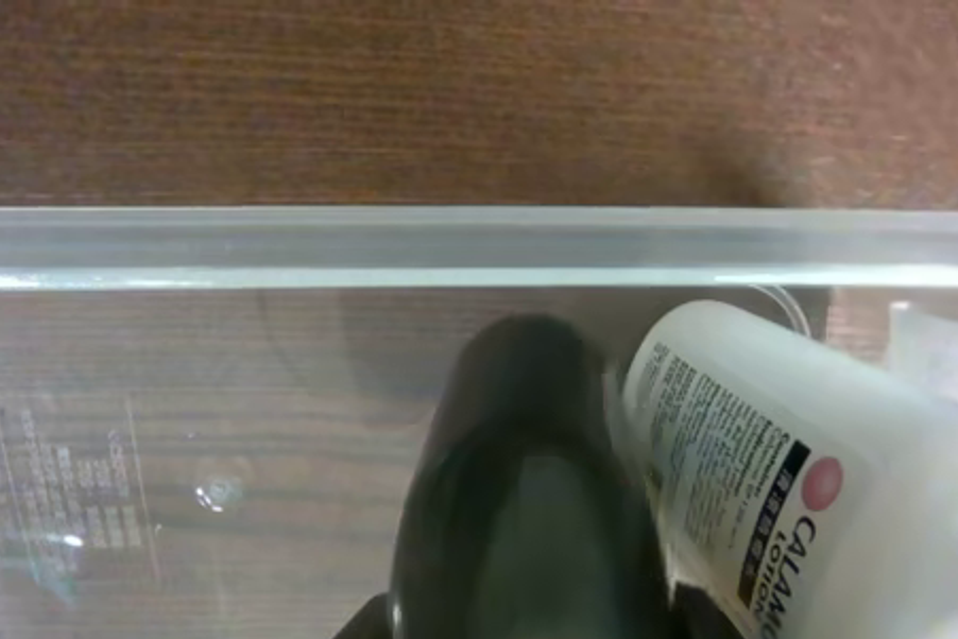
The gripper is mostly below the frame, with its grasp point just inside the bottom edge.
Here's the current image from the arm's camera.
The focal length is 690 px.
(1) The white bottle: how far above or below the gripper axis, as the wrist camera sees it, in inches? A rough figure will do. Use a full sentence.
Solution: Aligning the fingers with the white bottle, as seen in the wrist camera, takes a vertical move of 1 inch up.
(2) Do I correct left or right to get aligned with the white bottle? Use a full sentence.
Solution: In this image, the white bottle sits on the gripper's right.
